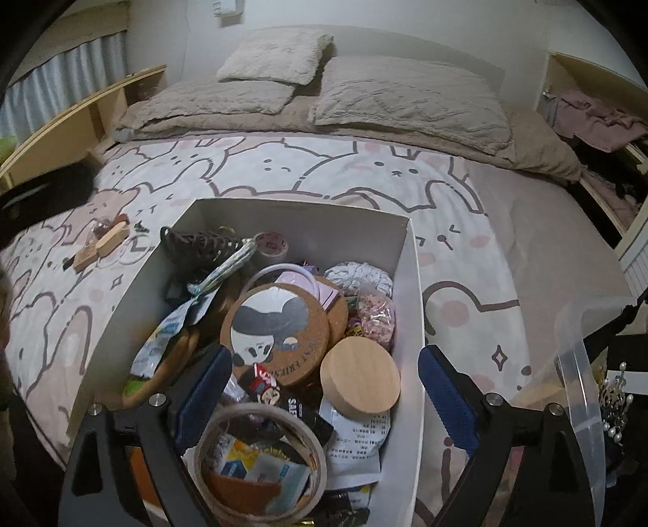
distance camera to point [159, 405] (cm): 6.3
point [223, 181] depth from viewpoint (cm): 49.4
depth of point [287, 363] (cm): 18.7
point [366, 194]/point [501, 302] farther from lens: point [366, 194]
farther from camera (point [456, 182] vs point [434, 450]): point [456, 182]
